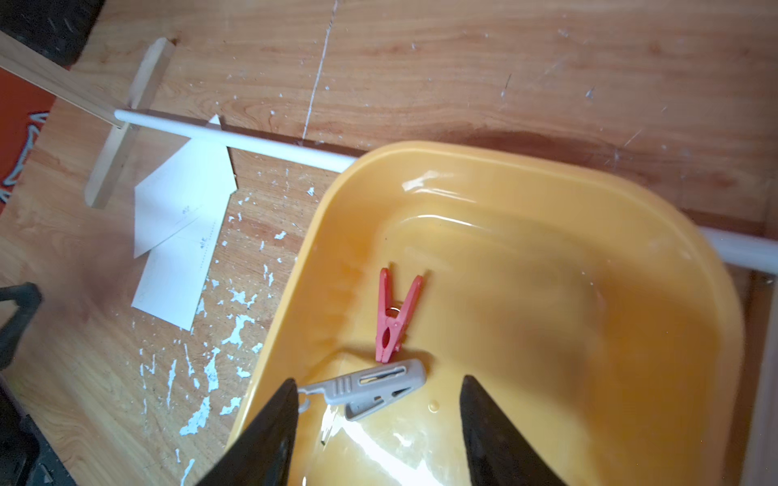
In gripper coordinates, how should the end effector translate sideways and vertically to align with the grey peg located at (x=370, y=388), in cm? Left by 0.6 cm, then down by 5.0 cm.
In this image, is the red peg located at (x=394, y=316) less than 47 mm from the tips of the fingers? No.
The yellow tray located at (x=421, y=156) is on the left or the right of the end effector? Right.
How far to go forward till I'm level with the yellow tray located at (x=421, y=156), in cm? ~7.8 cm.
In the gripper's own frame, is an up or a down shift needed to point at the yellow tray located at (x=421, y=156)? Up.
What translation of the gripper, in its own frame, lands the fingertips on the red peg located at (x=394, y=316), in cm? Right by 0.8 cm, then down by 3.7 cm, then forward by 7.8 cm.
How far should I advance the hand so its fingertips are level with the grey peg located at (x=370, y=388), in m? ~0.038 m.
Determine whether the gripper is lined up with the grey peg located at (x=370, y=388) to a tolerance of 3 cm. No.
